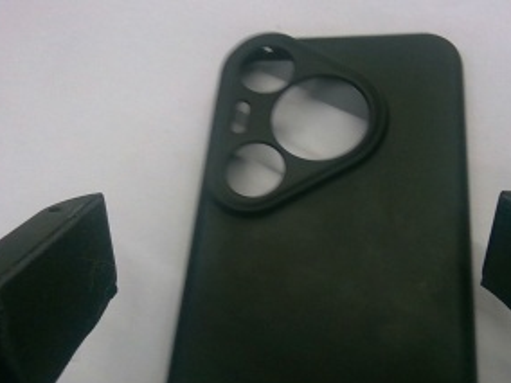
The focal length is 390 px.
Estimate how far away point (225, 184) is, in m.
0.118
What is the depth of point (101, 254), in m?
0.086
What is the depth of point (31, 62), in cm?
16.5
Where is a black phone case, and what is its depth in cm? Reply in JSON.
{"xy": [331, 270], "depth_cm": 10.4}
